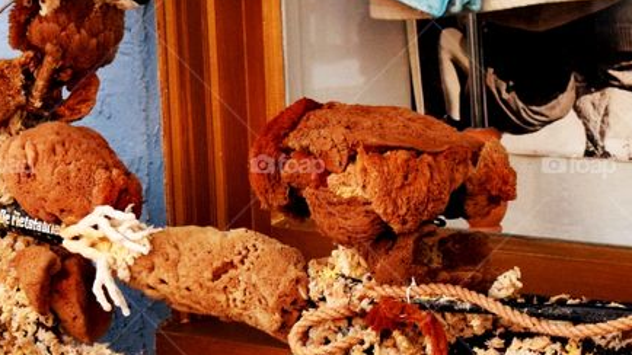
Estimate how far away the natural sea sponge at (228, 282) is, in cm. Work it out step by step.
Edges: (138, 258), (304, 303)
Real size ≈ 30.6 cm
Apparent size = √((304 − 138)² + (303 − 258)²) = 172 px
Focal length ≈ 1700 px
Depth = focal length × real size ÷ apparent size = 1700 × 30.6 ÷ 172 = 302.4 cm
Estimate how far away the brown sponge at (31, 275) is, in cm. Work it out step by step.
Edges: (43, 243), (43, 316)
Real size ≈ 13.6 cm
Apparent size = 316 − 243 = 73 px
Depth = focal length × real size ÷ apparent size = 1700 × 13.6 ÷ 73 = 316.7 cm
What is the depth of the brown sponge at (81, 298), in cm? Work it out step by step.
Edges: (61, 257), (95, 342)
Real size ≈ 17.4 cm
Apparent size = √((95 − 61)² + (342 − 257)²) = 92 px
Depth = focal length × real size ÷ apparent size = 1700 × 17.4 ÷ 92 = 321.5 cm
